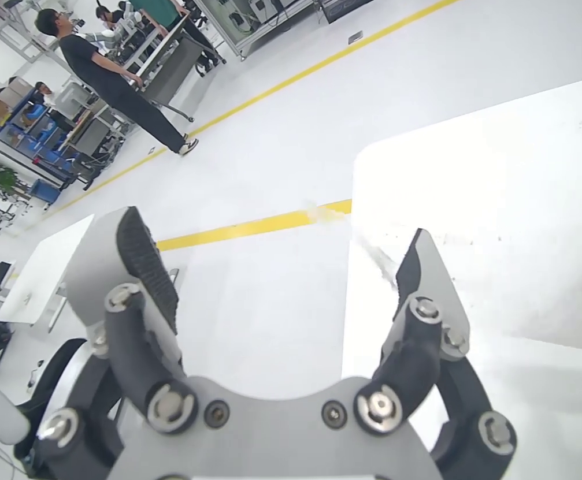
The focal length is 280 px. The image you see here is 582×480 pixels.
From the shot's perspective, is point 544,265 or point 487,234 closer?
point 544,265

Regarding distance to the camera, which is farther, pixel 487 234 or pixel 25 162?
pixel 25 162

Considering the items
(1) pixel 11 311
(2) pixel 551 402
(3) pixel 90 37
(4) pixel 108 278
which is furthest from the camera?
(3) pixel 90 37

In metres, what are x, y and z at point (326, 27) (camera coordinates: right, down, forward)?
(0.333, -1.946, 2.367)

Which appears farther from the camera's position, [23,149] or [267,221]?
[23,149]

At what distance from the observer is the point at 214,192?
206.0 cm

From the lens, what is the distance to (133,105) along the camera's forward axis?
7.567ft

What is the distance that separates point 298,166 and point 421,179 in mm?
1252

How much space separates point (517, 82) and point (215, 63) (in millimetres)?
3597

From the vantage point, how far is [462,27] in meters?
1.48

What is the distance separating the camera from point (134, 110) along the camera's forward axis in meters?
2.33

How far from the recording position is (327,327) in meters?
1.13

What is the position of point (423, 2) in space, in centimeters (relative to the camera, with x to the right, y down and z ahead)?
(94.1, -167.0, 177.9)

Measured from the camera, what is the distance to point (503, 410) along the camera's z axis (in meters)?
0.31

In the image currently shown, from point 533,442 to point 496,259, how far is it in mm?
211

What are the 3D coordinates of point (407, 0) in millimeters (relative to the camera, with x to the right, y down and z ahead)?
(880, -1789, 1895)

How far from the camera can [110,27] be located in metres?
3.75

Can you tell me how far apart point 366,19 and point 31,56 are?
5322 mm

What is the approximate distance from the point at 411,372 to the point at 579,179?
479mm

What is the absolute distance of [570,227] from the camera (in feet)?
1.13

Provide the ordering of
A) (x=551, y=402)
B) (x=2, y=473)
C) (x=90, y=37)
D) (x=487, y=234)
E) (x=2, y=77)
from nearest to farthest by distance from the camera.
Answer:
(x=551, y=402)
(x=487, y=234)
(x=2, y=473)
(x=90, y=37)
(x=2, y=77)

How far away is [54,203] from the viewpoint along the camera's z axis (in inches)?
199.93

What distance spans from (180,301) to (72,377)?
0.64 meters
